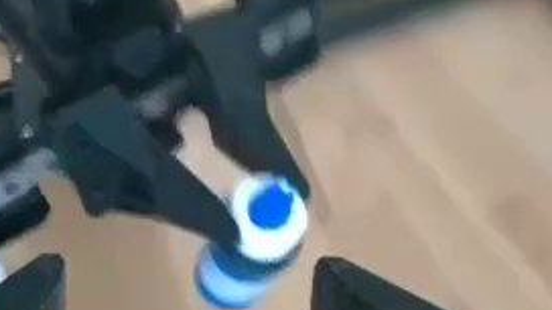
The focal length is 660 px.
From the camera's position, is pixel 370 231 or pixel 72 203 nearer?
pixel 370 231

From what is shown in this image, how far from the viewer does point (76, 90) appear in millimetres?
263

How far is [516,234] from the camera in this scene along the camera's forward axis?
1.370 feet

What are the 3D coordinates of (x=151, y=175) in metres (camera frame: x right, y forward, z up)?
(-0.045, 0.230, -0.007)

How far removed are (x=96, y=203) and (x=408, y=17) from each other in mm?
387

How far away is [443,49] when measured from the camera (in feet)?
1.78

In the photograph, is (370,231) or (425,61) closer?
(370,231)

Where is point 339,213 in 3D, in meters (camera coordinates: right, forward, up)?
(0.038, 0.440, -0.038)

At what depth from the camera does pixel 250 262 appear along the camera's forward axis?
24.1 cm

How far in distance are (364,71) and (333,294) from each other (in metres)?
0.44

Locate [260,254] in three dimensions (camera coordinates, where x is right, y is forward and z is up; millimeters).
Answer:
(-6, 237, -35)

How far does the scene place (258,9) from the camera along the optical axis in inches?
11.80

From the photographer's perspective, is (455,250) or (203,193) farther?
(455,250)

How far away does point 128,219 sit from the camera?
1.487 feet

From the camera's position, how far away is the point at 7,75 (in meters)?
0.59

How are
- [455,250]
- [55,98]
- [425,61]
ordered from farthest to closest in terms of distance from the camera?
[425,61]
[455,250]
[55,98]

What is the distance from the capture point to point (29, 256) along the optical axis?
0.44 metres

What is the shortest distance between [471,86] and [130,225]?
264 millimetres

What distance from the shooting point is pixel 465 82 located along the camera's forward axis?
515 millimetres

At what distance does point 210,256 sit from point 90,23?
105 millimetres

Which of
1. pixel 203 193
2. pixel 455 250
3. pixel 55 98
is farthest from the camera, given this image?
pixel 455 250

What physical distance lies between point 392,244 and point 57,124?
0.24 metres

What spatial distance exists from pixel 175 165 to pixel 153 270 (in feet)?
0.67
